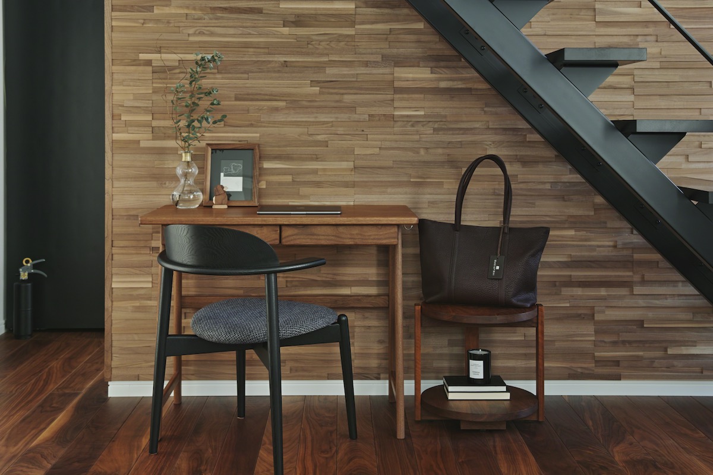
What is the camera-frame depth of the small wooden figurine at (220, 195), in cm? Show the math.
Edge pixels: (220, 184), (220, 208)
True size across the view ≈ 8.6 cm
Size in the image = 208 − 184 = 24 px
Focal length ≈ 850 px
Depth = focal length × true size ÷ size in the image = 850 × 8.6 ÷ 24 = 304.6 cm
